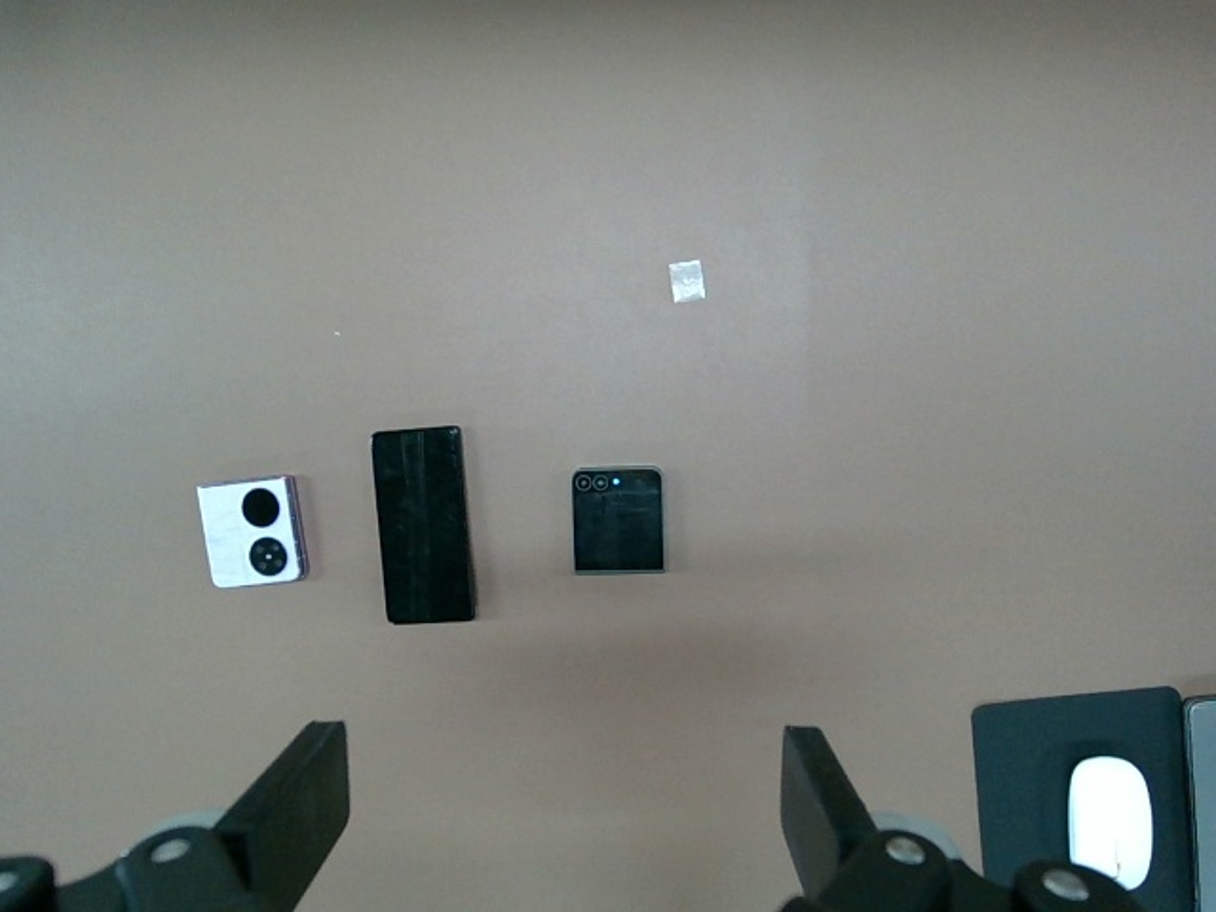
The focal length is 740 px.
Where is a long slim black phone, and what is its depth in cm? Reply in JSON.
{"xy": [415, 464], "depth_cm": 58.6}
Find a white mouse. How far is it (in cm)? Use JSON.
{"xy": [1108, 789], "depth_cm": 56.9}
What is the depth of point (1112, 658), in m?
0.578
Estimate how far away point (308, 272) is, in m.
0.580
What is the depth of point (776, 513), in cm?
58.1
